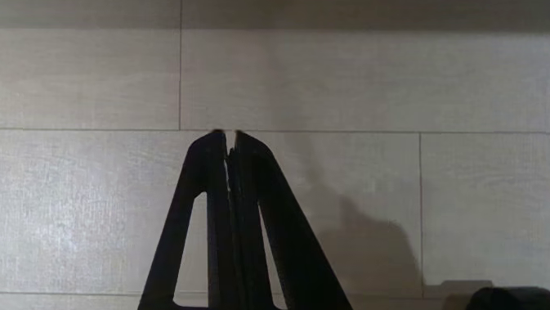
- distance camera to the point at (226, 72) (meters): 0.650
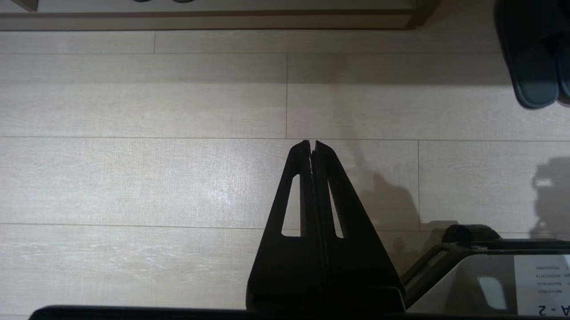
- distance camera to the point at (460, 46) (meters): 0.637
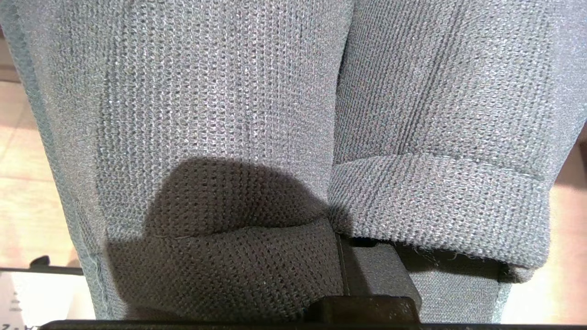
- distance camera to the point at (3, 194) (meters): 0.664
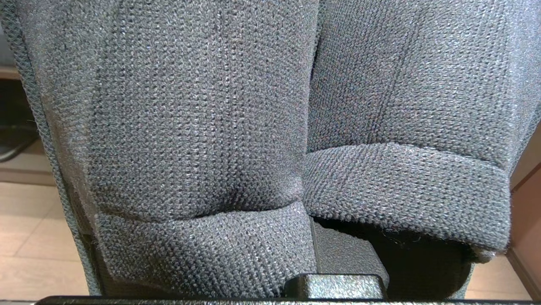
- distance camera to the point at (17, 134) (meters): 0.954
